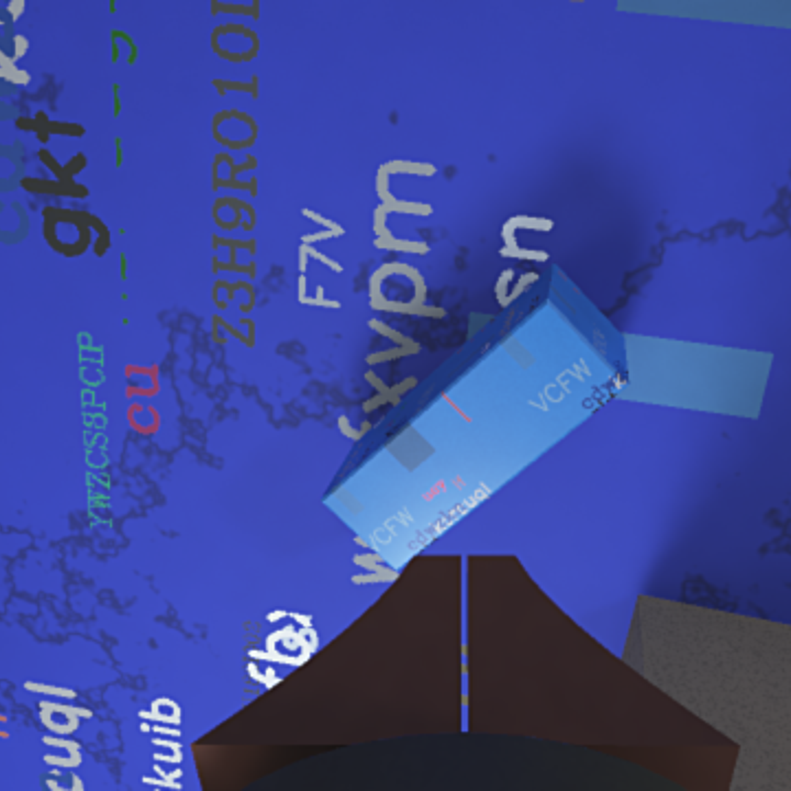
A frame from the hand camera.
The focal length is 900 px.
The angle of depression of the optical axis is 66°.
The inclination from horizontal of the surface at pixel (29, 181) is 0°.
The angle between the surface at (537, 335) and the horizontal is 0°.
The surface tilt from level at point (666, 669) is 90°.
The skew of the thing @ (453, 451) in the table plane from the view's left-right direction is 46°.
